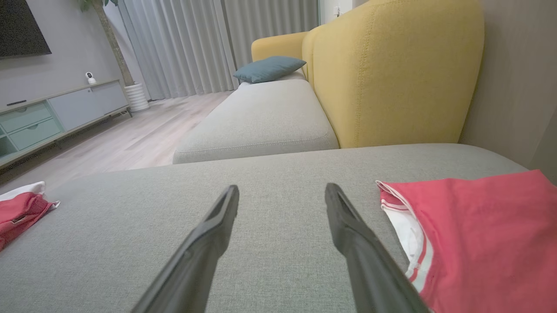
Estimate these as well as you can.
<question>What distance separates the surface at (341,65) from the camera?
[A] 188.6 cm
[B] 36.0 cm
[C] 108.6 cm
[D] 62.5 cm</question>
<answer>D</answer>
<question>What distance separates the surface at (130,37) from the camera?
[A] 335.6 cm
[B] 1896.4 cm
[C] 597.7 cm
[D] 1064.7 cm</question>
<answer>A</answer>
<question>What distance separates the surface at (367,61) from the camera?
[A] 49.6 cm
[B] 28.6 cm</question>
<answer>A</answer>
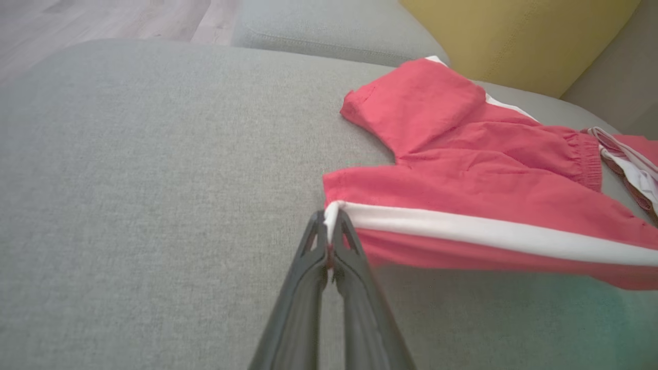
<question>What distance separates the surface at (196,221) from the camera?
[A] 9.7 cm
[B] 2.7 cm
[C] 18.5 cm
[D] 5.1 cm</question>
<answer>C</answer>
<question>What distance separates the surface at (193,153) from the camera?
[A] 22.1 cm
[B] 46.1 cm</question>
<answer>A</answer>
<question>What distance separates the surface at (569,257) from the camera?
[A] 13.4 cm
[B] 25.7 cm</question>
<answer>A</answer>
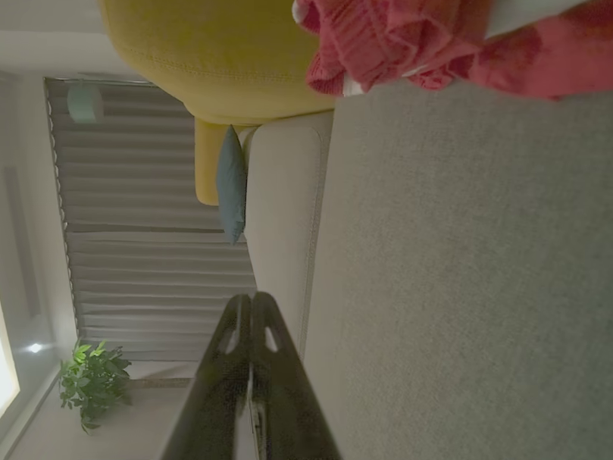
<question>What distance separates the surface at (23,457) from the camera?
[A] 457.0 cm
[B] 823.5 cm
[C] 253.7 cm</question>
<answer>C</answer>
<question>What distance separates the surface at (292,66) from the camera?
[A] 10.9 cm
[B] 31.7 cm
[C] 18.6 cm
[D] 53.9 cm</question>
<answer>D</answer>
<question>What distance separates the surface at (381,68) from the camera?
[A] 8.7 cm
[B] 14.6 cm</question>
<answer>B</answer>
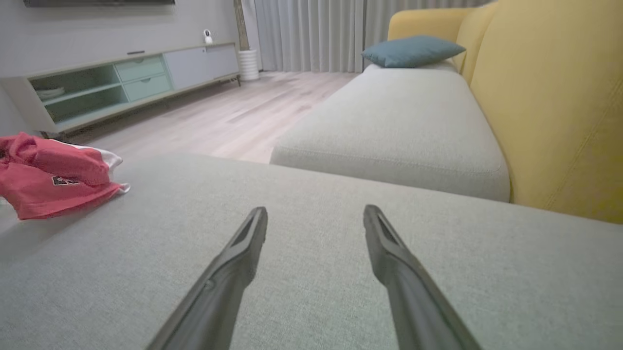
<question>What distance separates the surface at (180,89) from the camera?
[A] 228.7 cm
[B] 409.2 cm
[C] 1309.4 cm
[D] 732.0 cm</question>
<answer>A</answer>
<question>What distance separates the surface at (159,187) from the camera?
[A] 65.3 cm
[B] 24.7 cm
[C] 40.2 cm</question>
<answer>C</answer>
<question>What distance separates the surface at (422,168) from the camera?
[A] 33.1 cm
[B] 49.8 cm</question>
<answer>B</answer>
